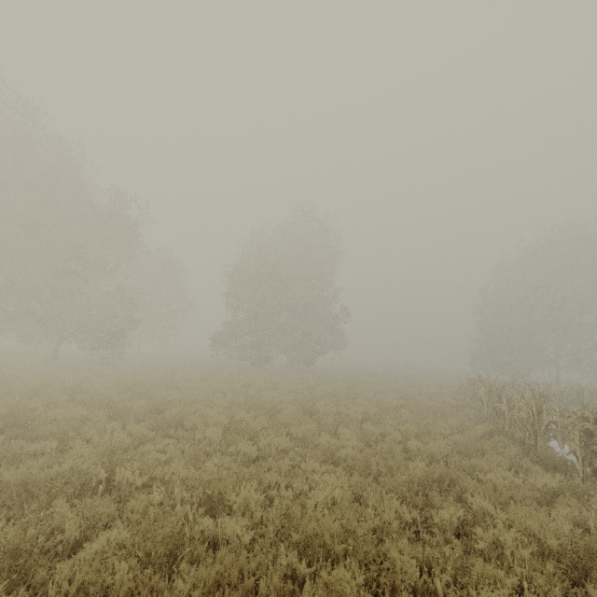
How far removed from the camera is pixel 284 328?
30312 mm

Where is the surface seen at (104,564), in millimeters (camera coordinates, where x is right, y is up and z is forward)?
(-2207, -3022, 3387)

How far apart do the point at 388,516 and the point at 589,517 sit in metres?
3.70

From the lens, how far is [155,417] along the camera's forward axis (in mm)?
9742

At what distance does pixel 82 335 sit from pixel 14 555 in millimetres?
24681

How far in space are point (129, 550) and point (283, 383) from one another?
14.9 m

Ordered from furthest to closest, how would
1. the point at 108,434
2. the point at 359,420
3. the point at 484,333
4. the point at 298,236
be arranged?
1. the point at 484,333
2. the point at 298,236
3. the point at 359,420
4. the point at 108,434

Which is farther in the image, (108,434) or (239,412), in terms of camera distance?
(239,412)

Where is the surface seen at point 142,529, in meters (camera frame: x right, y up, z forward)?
(-1.93, -2.85, 3.69)

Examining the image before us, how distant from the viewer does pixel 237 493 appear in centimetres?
496

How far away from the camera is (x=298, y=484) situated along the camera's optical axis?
5582 millimetres

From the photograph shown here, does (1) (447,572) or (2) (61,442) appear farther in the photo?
(2) (61,442)

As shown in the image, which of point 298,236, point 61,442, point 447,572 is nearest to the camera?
point 447,572

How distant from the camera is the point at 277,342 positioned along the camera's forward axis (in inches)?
1257

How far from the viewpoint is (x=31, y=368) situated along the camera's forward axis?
56.7ft

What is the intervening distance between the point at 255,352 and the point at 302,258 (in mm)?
11497

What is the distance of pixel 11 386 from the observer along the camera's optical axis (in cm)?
1112

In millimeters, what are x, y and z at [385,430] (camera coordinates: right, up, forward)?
(2915, -4412, 9977)

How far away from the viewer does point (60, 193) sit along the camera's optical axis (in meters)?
22.7

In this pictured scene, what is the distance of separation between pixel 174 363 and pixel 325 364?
83.2 feet

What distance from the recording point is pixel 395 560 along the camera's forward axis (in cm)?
362

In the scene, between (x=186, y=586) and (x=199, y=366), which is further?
(x=199, y=366)
